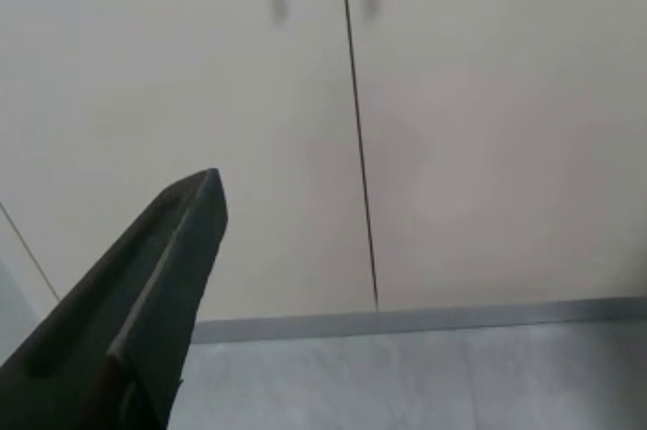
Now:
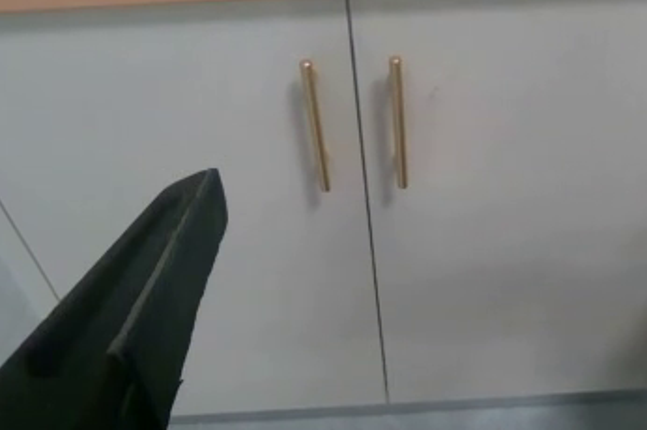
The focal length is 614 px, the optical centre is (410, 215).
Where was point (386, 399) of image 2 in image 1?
[375, 305]
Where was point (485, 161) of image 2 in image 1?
out of view
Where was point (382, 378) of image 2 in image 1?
[370, 278]
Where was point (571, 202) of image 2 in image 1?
[600, 18]
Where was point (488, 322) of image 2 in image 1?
[497, 198]
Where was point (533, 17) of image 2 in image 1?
out of view
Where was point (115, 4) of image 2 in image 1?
out of view
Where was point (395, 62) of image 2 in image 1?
out of view
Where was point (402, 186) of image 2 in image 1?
out of view
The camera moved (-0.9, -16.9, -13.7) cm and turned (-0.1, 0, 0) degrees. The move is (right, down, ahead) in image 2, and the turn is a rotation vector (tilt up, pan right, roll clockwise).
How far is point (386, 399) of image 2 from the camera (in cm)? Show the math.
In image 1: (375, 305)
Lens distortion: small
Without the rotation = (375, 305) rotated by (0.1, 0, 0) degrees = (375, 304)
Parallax in y = 304 - 399 = -95 px
Pixels from centre = 304 - 215 = 89 px
Depth = (focal length * move down - pixels from centre * move ahead) / parallax = (614 * (-16.9) - 89 * (-13.7)) / (-95) = (-10376.6 - (-1219.3)) / (-95) = -9157.3 / (-95) = 96.4 cm
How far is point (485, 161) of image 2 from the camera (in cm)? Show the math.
In image 1: out of view, so can't triangulate
Estimated depth: about 65.8 cm
